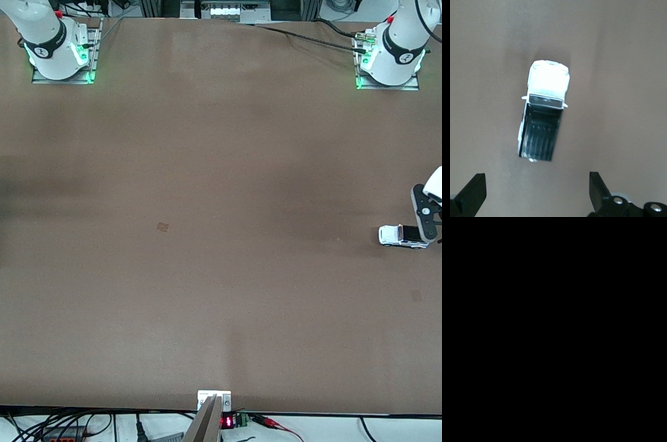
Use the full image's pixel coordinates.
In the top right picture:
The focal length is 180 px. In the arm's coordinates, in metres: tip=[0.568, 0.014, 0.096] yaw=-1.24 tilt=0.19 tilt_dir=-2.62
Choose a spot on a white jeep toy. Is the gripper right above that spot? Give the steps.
White jeep toy: at (542, 112)
Where the gripper would land: (539, 147)
Error right in the image ~ 0.006 m
Error up in the image ~ 0.045 m
Image right, in the arm's axes = (cos(yaw), sin(yaw)) = (cos(-1.24), sin(-1.24)) = (0.325, -0.946)
Image up, in the arm's axes = (-sin(yaw), cos(yaw)) = (0.946, 0.325)
Move = error right * image right + error up * image up = 0.006 * (0.325, -0.946) + 0.045 * (0.946, 0.325) = (0.045, 0.009) m
Goal = tip + move = (0.568, 0.014) + (0.045, 0.009) = (0.613, 0.023) m
Length of the move = sqrt(0.045**2 + 0.009**2) = 0.046 m
Lined up (within 0.02 m)? 0.046 >= 0.02, so no
